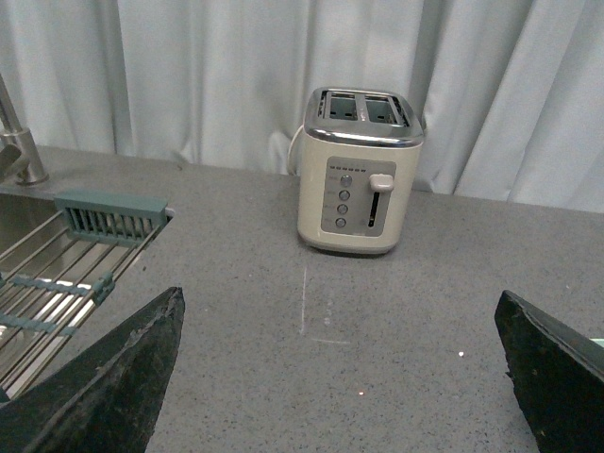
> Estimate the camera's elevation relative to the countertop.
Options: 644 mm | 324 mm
324 mm
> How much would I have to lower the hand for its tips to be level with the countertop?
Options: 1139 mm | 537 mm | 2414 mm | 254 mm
254 mm
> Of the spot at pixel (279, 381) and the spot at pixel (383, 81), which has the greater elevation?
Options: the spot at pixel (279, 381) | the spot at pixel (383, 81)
the spot at pixel (383, 81)
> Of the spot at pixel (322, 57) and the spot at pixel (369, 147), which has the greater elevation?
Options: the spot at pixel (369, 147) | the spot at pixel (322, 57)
the spot at pixel (322, 57)
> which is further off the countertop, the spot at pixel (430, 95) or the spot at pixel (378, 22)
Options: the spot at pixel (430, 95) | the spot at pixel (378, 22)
the spot at pixel (378, 22)
